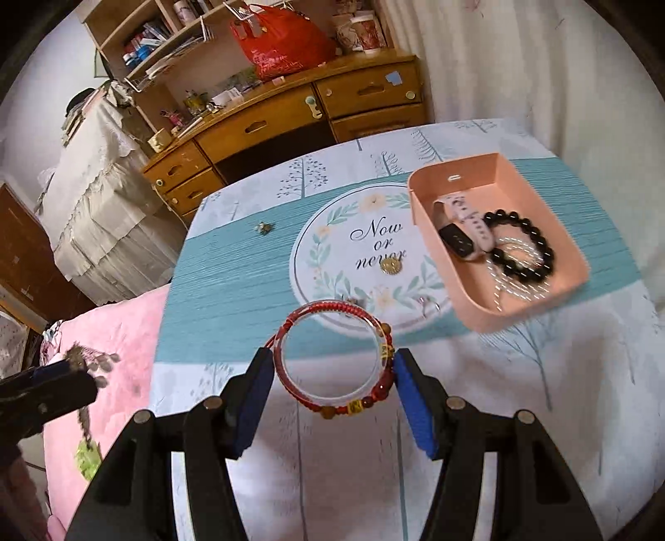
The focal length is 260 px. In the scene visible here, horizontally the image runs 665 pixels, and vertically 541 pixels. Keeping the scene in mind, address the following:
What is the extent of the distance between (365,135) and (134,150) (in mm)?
1106

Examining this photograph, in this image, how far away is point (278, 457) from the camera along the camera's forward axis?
186 millimetres

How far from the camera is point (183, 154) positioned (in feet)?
2.628

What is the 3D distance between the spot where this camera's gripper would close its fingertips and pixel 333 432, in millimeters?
102

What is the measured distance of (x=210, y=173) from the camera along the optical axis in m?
0.902

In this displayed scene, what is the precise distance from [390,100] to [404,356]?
87.5 centimetres

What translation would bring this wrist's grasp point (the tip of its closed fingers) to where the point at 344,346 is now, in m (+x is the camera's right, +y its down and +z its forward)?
(0.009, 0.017, 0.094)

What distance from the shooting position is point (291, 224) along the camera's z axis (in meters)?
0.330

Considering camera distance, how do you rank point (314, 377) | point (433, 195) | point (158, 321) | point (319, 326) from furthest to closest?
point (158, 321) → point (433, 195) → point (319, 326) → point (314, 377)

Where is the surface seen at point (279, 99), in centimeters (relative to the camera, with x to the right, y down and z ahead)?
(-18.1, -62.2, 66.9)

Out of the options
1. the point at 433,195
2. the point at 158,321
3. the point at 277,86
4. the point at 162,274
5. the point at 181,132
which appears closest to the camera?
the point at 433,195

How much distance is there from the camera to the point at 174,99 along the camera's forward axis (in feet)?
3.047

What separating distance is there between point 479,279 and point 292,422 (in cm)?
21.2

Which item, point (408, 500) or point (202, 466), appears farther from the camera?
point (408, 500)

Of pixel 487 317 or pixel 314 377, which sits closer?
pixel 487 317

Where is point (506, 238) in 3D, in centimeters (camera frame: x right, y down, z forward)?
(17.9, -5.0, 21.7)

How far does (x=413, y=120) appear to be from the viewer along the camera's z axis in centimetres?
72.7

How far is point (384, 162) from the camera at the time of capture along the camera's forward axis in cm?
34.1

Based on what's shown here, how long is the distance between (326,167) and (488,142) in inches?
10.74

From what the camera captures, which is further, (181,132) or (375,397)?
(181,132)

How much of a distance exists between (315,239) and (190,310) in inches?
7.82

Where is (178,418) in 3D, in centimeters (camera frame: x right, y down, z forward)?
(-5.4, 4.6, 6.8)

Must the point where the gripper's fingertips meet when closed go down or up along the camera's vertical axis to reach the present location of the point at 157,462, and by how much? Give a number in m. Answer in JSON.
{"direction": "down", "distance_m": 0.017}

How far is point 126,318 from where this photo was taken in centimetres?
59.1

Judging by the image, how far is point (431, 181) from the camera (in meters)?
0.252

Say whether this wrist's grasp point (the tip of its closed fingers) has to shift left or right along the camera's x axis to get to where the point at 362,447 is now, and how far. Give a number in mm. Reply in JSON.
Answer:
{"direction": "right", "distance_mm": 22}

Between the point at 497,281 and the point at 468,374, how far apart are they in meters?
0.090
